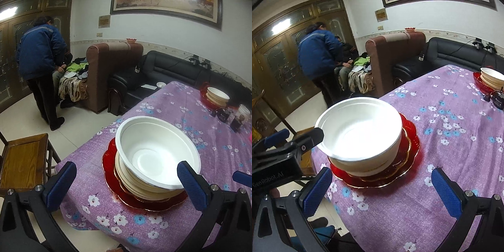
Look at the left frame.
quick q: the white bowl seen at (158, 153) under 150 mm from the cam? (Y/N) N
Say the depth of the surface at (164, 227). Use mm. 153
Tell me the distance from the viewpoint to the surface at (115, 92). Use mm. 1422
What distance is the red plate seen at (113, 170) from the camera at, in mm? 218
